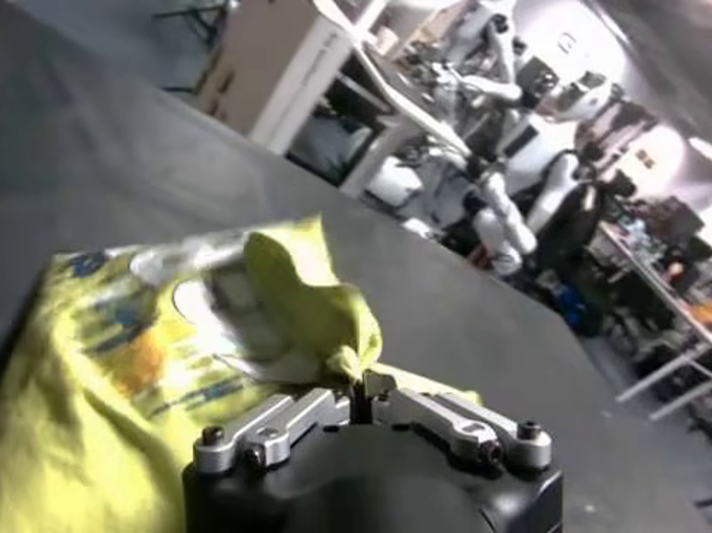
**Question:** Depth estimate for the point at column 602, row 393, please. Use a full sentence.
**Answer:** From where the picture was taken, the point at column 602, row 393 is about 0.770 m away.

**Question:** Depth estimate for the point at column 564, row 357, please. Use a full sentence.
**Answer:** From where the picture was taken, the point at column 564, row 357 is about 0.775 m away.

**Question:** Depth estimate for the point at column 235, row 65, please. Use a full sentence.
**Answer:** From where the picture was taken, the point at column 235, row 65 is about 1.449 m away.

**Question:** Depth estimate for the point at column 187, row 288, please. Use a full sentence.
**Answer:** From where the picture was taken, the point at column 187, row 288 is about 0.294 m away.

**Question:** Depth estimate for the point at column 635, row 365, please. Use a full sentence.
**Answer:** From where the picture was taken, the point at column 635, row 365 is about 4.174 m away.

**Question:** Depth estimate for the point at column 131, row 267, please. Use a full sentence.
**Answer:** From where the picture was taken, the point at column 131, row 267 is about 0.289 m away.

